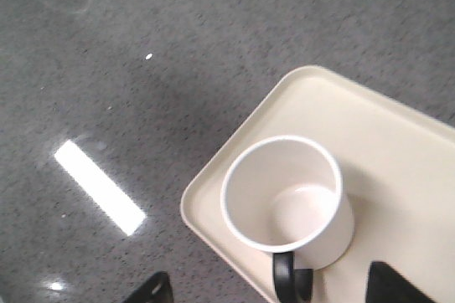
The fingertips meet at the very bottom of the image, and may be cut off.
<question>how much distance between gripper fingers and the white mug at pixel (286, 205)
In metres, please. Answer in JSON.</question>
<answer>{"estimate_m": 0.28}</answer>
